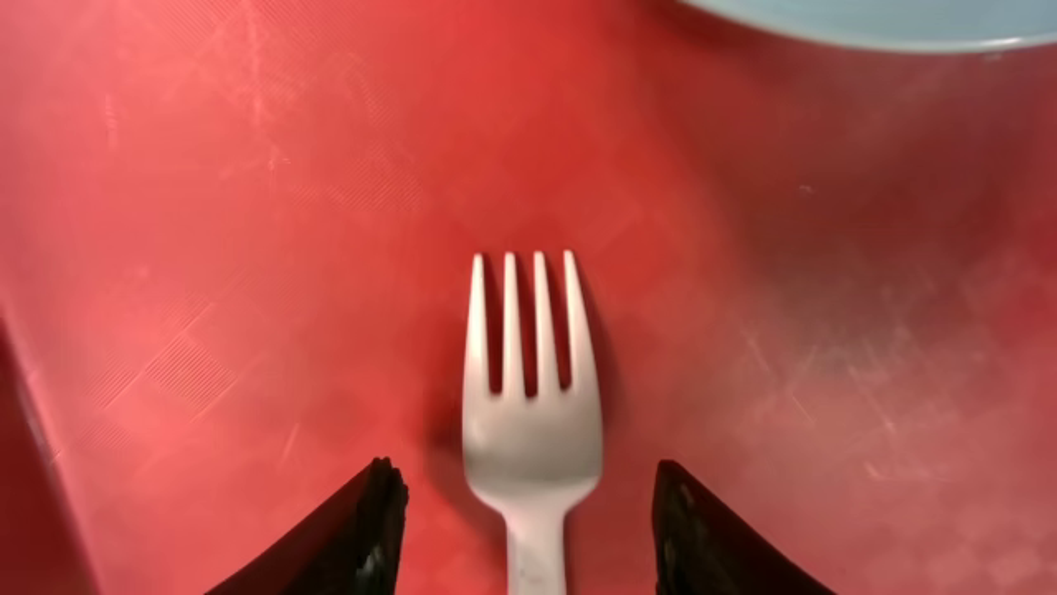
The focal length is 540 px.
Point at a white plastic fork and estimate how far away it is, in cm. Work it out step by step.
Location: (530, 437)
Opposite edges: (463, 423), (600, 423)
Size in the image = 600 - 463 = 137 px
Actual size ≈ 2.6 cm
Depth = focal length * actual size / size in the image = 540 * 2.6 / 137 = 10.2 cm
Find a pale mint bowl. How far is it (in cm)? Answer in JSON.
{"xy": [897, 25], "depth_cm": 8.1}
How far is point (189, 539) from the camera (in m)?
0.117
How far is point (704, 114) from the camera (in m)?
0.088
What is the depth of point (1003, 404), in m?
0.118
